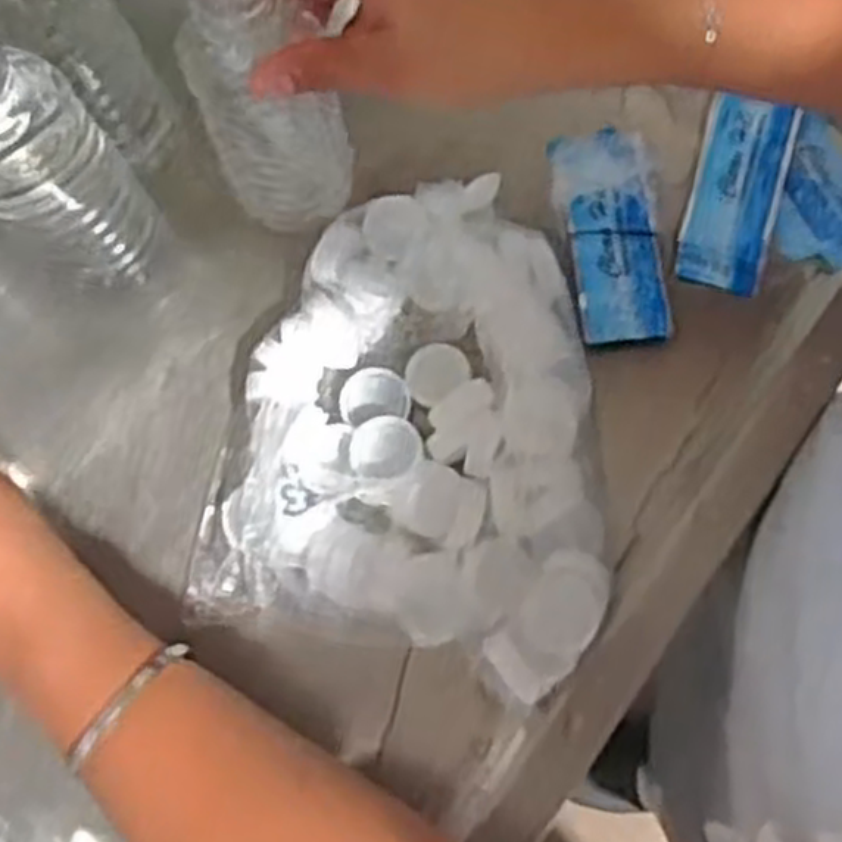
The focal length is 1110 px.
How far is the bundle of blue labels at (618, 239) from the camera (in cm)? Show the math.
Edges: (591, 133), (633, 346)
Actual size: about 10.4 cm
Size in pixels = sqrt((633 - 591)^2 + (346 - 133)^2) = 217 px
Depth = focal length * actual size / size in pixels = 1110 * 10.4 / 217 = 53.2 cm
